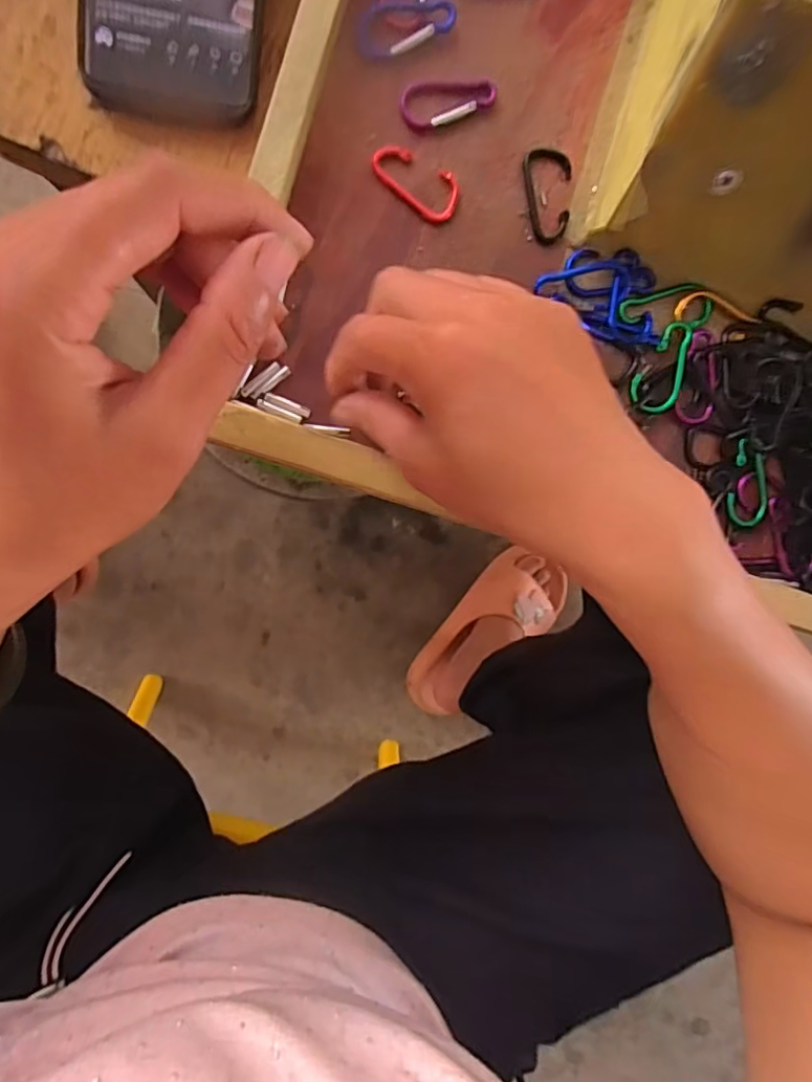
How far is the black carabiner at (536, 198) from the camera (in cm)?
29.0
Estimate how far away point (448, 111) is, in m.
0.28
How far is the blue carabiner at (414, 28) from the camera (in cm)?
28.1
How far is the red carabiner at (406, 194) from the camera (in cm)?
28.5
